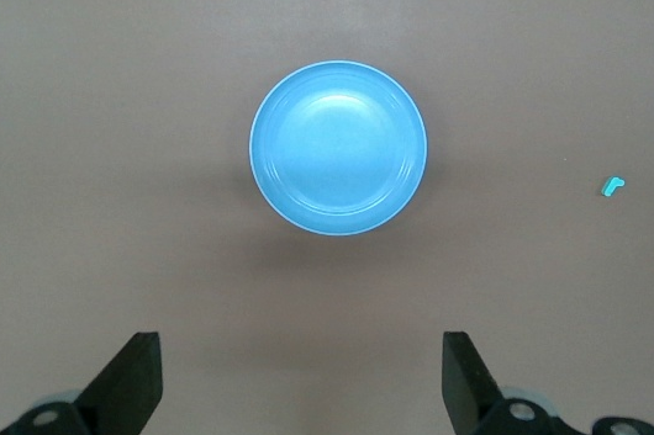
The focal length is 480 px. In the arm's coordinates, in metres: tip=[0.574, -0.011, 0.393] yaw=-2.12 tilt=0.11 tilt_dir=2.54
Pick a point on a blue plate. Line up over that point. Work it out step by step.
Blue plate: at (338, 147)
Going straight down, the gripper lands at: (326, 147)
Error right in the picture: about 0.014 m
Error up in the picture: about -0.001 m
Picture right, in the arm's axes = (cos(yaw), sin(yaw)) = (cos(-2.12), sin(-2.12)) = (-0.522, -0.853)
Picture up, in the arm's axes = (-sin(yaw), cos(yaw)) = (0.853, -0.522)
Move = error right * picture right + error up * picture up = 0.014 * (-0.522, -0.853) + (-0.001) * (0.853, -0.522) = (-0.008, -0.011) m
Goal = tip + move = (0.574, -0.011) + (-0.008, -0.011) = (0.566, -0.022) m
Distance to move = sqrt((-0.008)^2 + (-0.011)^2) = 0.014 m
Lined up already (within 0.02 m)? 0.014 < 0.02, so yes
